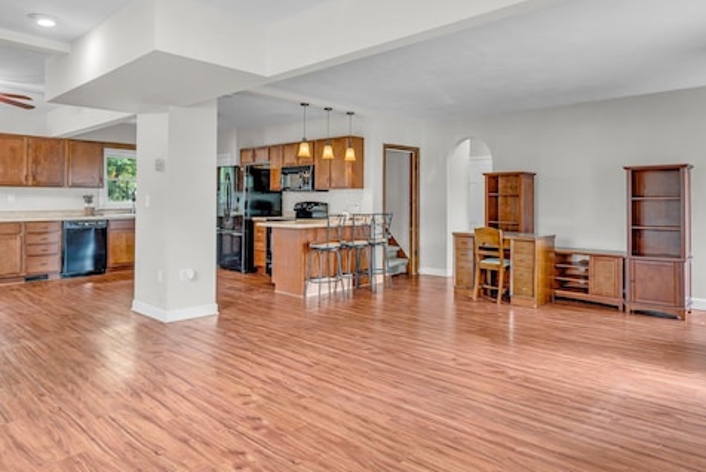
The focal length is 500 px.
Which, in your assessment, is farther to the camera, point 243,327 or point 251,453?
point 243,327

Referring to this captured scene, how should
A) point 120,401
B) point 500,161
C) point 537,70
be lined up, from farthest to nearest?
point 500,161 > point 537,70 > point 120,401

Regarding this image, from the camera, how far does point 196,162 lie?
16.8 feet

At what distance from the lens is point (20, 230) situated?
720cm

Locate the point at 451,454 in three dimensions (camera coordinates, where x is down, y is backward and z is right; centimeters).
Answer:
(100, -230, 46)

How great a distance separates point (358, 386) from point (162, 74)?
266 cm

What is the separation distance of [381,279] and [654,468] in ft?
17.2

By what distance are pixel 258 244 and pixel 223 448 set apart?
19.4 ft

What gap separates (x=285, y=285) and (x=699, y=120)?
5.17 metres

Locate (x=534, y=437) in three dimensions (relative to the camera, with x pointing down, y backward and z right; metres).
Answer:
(0.99, -2.45, 0.90)

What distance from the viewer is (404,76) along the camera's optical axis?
5.01 m

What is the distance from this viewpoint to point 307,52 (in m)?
3.47

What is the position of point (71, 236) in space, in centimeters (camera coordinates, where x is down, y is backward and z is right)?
(0, -762, -415)

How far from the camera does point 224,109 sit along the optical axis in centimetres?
709

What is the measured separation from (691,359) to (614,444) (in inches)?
70.1

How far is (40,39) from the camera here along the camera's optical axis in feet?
13.7

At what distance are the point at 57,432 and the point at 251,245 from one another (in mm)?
5765

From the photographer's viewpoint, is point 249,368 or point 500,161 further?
point 500,161

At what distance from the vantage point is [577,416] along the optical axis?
2679mm

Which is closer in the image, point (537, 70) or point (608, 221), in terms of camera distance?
point (537, 70)

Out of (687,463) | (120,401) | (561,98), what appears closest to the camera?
(687,463)

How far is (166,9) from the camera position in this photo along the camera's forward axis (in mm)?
3232

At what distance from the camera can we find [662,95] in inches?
215
